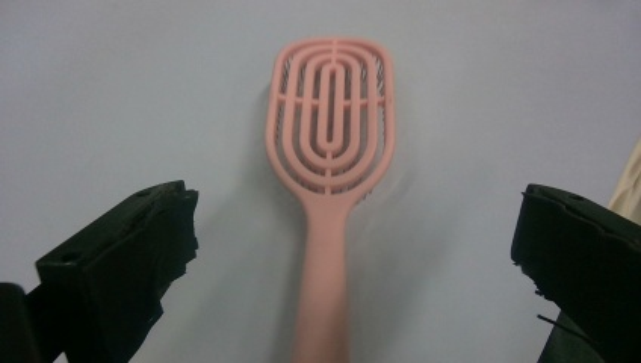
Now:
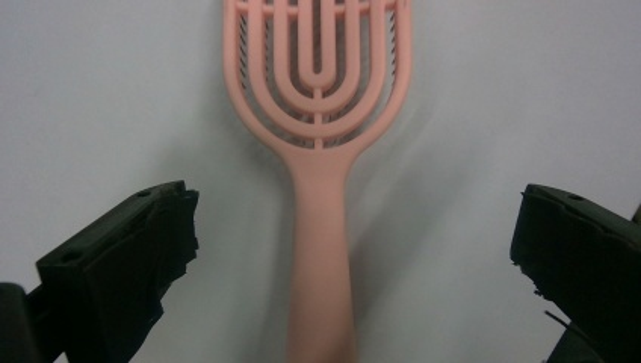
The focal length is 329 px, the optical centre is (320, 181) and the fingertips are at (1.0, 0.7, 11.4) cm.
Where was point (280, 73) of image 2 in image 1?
[303, 139]
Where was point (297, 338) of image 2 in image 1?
[299, 337]
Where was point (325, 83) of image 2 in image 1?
[335, 149]
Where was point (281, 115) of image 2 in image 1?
[302, 169]
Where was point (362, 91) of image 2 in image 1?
[361, 156]
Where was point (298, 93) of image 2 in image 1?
[315, 154]
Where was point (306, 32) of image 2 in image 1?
[323, 116]
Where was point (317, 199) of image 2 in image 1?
[325, 230]
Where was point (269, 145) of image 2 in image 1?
[291, 190]
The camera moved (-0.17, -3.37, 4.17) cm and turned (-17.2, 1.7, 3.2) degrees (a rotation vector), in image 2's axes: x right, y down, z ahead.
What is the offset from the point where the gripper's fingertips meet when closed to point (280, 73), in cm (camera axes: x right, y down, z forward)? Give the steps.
Same point in image 1: (303, 139)
Lens distortion: small
With the camera's turn undone = (303, 139) rotated by (17.2, -1.7, -3.2) degrees = (286, 33)
Shift in y = 33 - 73 = -40 px
Pixels from centre = 33 - 181 = -148 px
Depth = (focal length * move down - pixels from centre * move ahead) / shift = (329 * (-3.37) - (-148) * 4.17) / (-40) = (-1108.73 - (-617.16)) / (-40) = -491.57 / (-40) = 12.3 cm
Right of the camera = (x - centre x) * depth / focal length = (280 - 320) * 12.3 / 329 = -1.5 cm
Down from the camera = (y - centre y) * depth / focal length = (73 - 181) * 12.3 / 329 = -4.0 cm
From the fingertips = (right, down, depth) - fingertips = (-1.5, -4.0, 12.3) - (1.0, 0.7, 11.4) = (-2.5, -4.7, 0.9) cm
Between the fingers? no
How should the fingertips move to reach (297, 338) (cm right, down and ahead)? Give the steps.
Same point in image 1: (299, 337)
Lens distortion: small
With the camera's turn undone = (299, 337) rotated by (17.2, -1.7, -3.2) degrees = (297, 230)
Shift in y = 230 - 338 = -108 px
Pixels from centre = 230 - 181 = 49 px
Depth = (focal length * move down - pixels from centre * move ahead) / shift = (329 * (-3.37) - 49 * 4.17) / (-108) = (-1108.73 - 204.33) / (-108) = -1313.06 / (-108) = 12.2 cm
Right of the camera = (x - centre x) * depth / focal length = (297 - 320) * 12.2 / 329 = -0.9 cm
Down from the camera = (y - centre y) * depth / focal length = (338 - 181) * 12.2 / 329 = 5.8 cm
From the fingertips = (right, down, depth) - fingertips = (-0.9, 5.8, 12.2) - (1.0, 0.7, 11.4) = (-1.9, 5.1, 0.8) cm
Between the fingers? no
